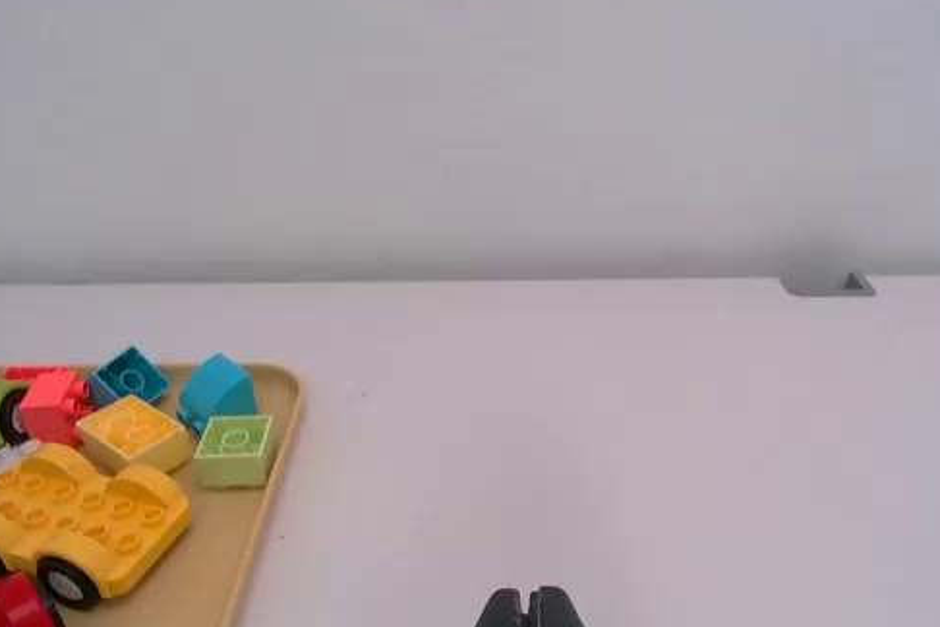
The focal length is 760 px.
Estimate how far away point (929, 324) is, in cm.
51.6
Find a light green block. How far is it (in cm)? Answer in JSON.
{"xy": [236, 451], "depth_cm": 37.2}
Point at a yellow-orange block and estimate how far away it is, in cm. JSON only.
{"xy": [128, 432], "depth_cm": 37.7}
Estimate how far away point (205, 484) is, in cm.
37.1
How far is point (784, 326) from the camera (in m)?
0.512
